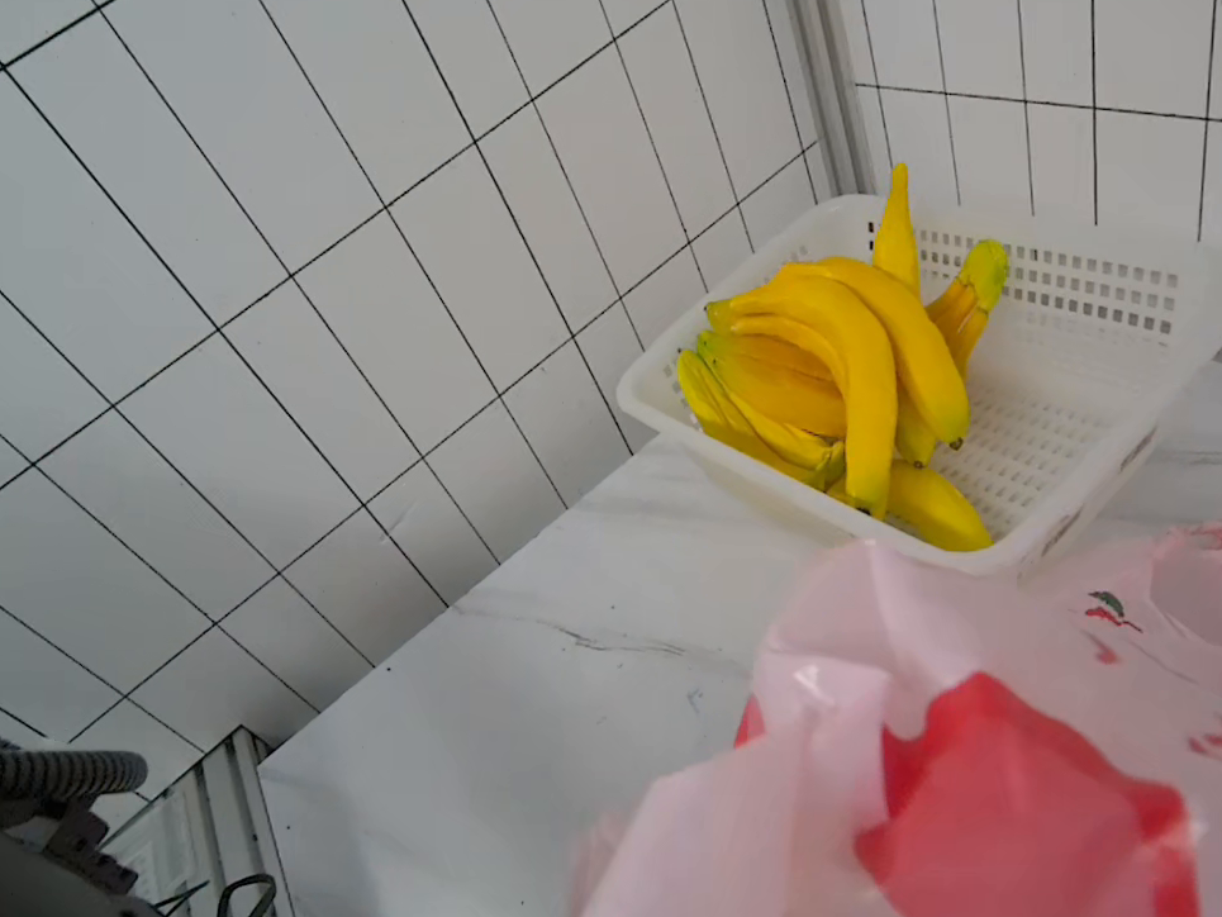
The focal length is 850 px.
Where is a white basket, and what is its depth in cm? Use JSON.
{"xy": [1122, 302], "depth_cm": 54.5}
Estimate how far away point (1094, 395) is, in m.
0.600
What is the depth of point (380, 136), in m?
0.605
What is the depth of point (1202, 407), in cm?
55.7
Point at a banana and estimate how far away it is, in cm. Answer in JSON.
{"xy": [928, 371], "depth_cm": 55.3}
